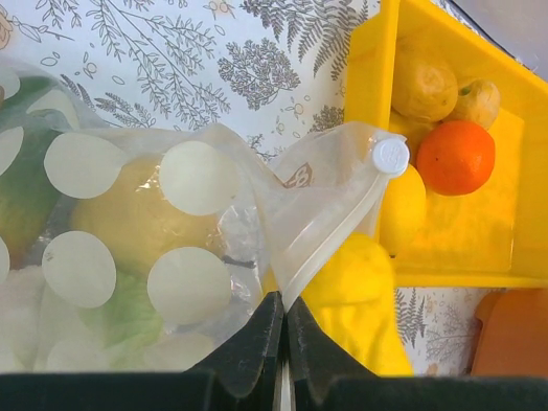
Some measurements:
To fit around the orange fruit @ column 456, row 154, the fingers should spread 0.07 m.
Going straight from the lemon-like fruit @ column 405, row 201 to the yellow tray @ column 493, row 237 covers 0.27 m.
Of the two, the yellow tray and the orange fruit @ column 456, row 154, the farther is the yellow tray.
